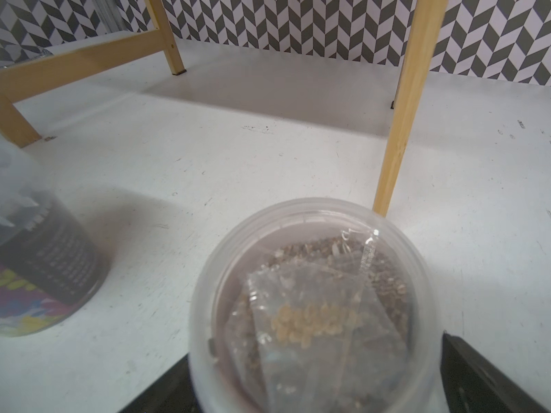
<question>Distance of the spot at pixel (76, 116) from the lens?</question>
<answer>30.2 centimeters</answer>
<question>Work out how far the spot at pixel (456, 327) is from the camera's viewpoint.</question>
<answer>10.7 centimeters</answer>
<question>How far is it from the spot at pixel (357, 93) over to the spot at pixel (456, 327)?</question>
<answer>30.9 centimeters</answer>
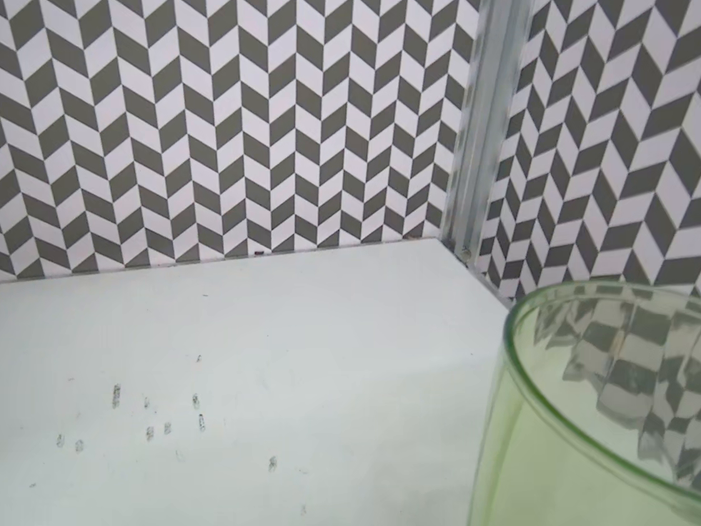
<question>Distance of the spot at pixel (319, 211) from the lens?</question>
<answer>51.9 centimeters</answer>
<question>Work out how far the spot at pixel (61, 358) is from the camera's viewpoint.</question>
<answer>31.6 centimeters</answer>
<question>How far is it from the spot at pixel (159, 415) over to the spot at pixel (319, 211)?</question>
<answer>28.8 centimeters</answer>
